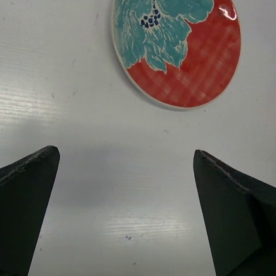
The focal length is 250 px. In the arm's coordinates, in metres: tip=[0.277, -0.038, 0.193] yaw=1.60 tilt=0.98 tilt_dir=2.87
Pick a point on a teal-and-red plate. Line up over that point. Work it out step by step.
Teal-and-red plate: at (179, 35)
Where the gripper would land: (71, 143)
Gap right in the image ≈ 0.148 m
Gap up in the image ≈ 0.157 m
Image right, in the arm's axes = (cos(yaw), sin(yaw)) = (cos(1.60), sin(1.60)) = (-0.029, 1.000)
Image up, in the arm's axes = (-sin(yaw), cos(yaw)) = (-1.000, -0.029)
Move = gap right × image right + gap up × image up = 0.148 × (-0.029, 1.000) + 0.157 × (-1.000, -0.029) = (-0.161, 0.143) m
Goal = tip + move = (0.277, -0.038) + (-0.161, 0.143) = (0.116, 0.105) m
Distance to move = √((-0.161)² + 0.143²) = 0.215 m
Lined up before moving (within 0.02 m)? 0.215 ≥ 0.02, so no
